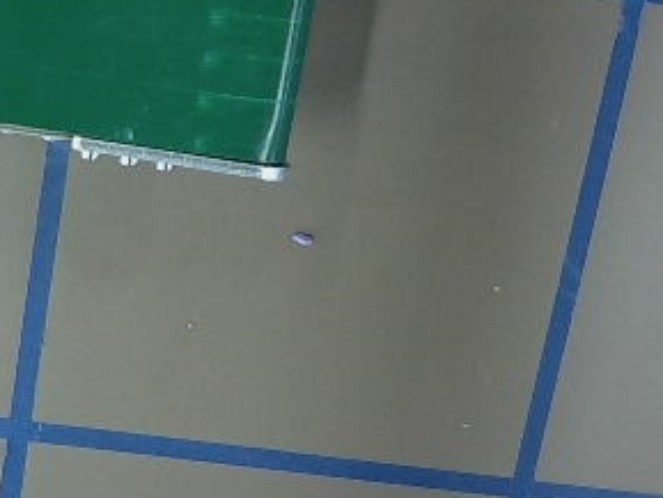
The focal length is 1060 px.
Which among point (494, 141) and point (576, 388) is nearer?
point (494, 141)

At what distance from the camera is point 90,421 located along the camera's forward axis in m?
0.490

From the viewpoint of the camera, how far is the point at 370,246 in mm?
487

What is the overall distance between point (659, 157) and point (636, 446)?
14.1 centimetres

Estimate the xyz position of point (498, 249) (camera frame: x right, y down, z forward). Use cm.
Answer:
(7.5, -0.1, 49.7)

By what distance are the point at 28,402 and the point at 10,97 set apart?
0.561 feet

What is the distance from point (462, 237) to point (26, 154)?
199mm

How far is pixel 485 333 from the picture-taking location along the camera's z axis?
1.667 feet

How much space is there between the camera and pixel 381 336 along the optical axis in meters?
0.500

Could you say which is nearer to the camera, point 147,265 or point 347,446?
point 147,265

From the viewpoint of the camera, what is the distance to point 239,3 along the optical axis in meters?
0.375

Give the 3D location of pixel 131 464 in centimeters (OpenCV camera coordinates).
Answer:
(-9.3, 10.0, 49.9)

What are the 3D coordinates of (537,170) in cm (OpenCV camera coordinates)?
(9.2, -3.6, 48.9)

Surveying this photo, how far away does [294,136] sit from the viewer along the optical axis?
1.529 feet

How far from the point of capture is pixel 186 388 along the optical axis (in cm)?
49.3

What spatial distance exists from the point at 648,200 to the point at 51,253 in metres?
0.271

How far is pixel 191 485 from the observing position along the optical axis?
50.7 centimetres

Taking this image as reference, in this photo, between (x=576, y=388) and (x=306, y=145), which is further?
(x=576, y=388)

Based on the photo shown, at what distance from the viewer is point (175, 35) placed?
0.373m

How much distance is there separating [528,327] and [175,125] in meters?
0.211

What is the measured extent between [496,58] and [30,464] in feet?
0.921
